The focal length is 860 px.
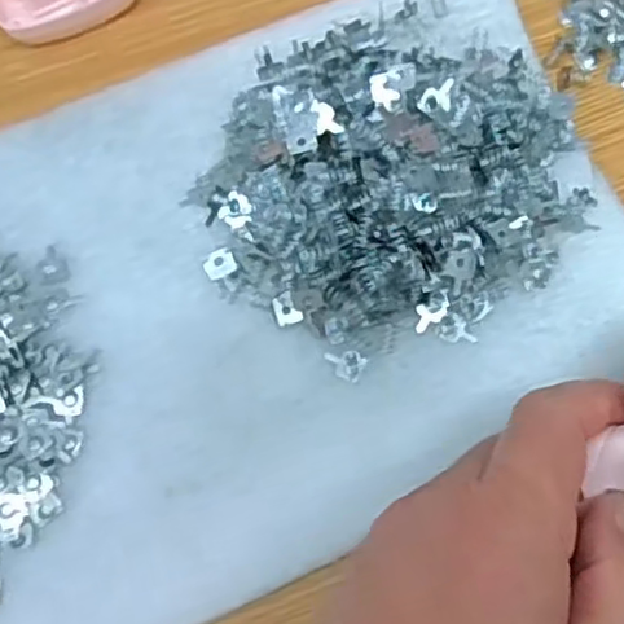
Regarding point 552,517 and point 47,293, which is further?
point 47,293

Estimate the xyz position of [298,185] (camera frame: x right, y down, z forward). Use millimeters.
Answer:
(-3, -41, 289)

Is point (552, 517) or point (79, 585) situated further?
point (79, 585)

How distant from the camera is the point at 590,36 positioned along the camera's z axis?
316 millimetres

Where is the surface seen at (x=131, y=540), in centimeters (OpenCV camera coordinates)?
(-5.6, 7.3, 28.6)

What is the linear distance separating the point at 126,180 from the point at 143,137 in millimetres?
17

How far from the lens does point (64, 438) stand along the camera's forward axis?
29.9 centimetres

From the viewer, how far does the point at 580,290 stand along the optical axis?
0.287 m

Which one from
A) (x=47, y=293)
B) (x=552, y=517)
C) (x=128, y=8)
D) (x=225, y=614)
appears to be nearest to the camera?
(x=552, y=517)

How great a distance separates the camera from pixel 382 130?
0.286 metres

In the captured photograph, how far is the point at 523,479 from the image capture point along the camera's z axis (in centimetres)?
20.5

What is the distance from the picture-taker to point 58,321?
31.2 cm

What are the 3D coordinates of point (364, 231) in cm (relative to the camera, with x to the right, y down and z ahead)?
(1.8, -2.6, 27.7)

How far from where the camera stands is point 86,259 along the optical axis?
318 mm

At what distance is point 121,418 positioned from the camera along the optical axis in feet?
0.986

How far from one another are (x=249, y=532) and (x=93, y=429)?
0.209 ft

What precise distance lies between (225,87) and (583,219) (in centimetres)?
13.7

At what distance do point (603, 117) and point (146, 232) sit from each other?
0.173m

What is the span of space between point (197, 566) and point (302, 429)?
0.054m

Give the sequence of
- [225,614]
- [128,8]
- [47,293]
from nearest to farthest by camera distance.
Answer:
1. [225,614]
2. [47,293]
3. [128,8]

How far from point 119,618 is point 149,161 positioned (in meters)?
0.156

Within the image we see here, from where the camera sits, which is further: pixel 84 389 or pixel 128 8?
pixel 128 8

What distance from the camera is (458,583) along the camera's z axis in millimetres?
192
